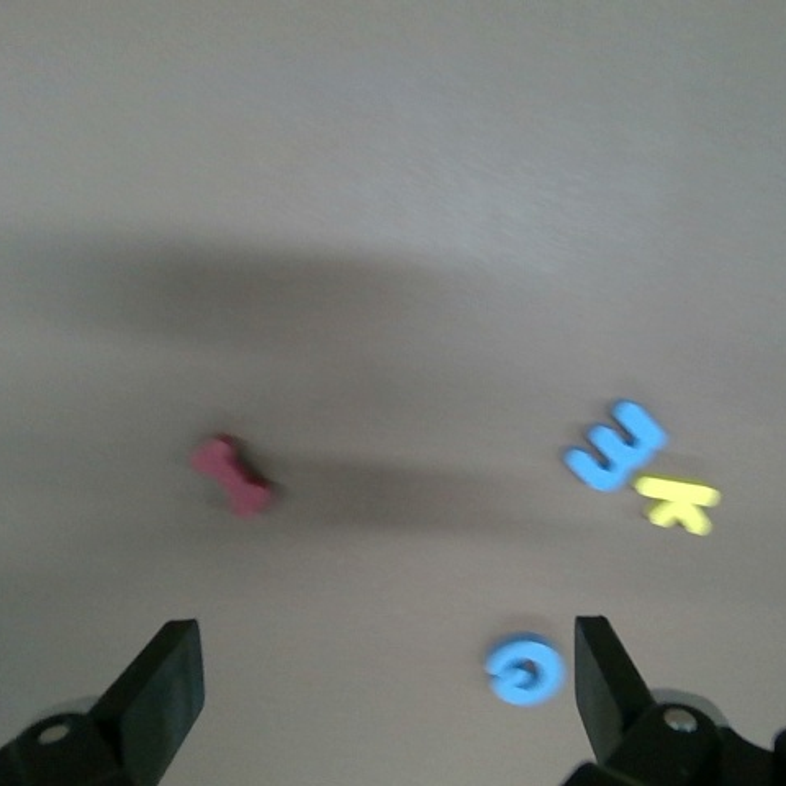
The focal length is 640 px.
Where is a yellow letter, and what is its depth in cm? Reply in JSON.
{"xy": [677, 503], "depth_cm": 25.1}
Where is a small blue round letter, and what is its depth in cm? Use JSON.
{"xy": [524, 670], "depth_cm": 26.6}
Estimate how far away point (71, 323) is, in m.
0.232
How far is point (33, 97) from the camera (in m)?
0.215
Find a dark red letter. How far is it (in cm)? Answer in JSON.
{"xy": [234, 475], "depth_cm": 24.0}
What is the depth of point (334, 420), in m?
0.249
